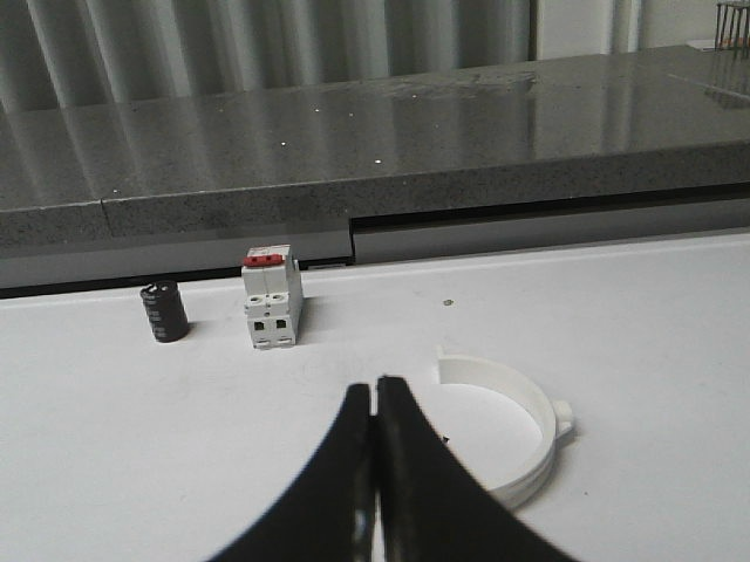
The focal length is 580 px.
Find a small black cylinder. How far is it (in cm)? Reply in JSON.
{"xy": [165, 312], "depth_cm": 48.2}
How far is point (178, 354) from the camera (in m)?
0.48
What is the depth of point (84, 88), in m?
1.04
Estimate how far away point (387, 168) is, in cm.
55.5
